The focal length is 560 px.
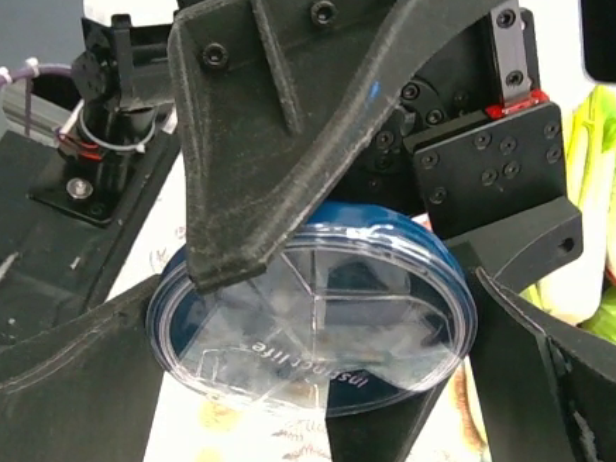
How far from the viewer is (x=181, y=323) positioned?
0.391 ft

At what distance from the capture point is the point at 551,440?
91 millimetres

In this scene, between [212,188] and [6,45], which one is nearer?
[212,188]

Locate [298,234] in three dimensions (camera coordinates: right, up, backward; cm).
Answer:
(-0.2, -0.1, -10.5)

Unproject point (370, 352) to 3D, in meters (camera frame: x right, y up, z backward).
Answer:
(0.014, -0.028, -0.126)

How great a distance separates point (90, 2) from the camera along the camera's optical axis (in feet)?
1.281

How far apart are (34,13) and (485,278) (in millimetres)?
579

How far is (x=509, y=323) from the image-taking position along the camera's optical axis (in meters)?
0.112

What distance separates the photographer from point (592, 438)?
3.06 inches

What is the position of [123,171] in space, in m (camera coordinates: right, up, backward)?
(-0.166, 0.054, -0.501)

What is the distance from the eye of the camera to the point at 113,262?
46.3 cm

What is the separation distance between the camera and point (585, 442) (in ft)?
0.261

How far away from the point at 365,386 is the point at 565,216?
98mm

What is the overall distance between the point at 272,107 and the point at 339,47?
0.079 ft

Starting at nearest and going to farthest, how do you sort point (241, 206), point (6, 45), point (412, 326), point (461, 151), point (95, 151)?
1. point (241, 206)
2. point (412, 326)
3. point (461, 151)
4. point (95, 151)
5. point (6, 45)

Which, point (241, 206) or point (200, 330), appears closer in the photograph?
point (241, 206)

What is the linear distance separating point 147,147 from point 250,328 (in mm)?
439

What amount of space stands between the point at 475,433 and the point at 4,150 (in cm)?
49.0

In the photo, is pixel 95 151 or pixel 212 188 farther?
pixel 95 151

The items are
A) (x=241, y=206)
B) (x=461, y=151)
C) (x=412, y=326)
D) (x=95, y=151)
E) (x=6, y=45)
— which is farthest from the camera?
(x=6, y=45)

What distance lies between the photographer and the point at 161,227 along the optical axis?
494 mm

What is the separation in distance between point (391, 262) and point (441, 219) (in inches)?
3.51

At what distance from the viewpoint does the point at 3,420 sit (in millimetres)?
72
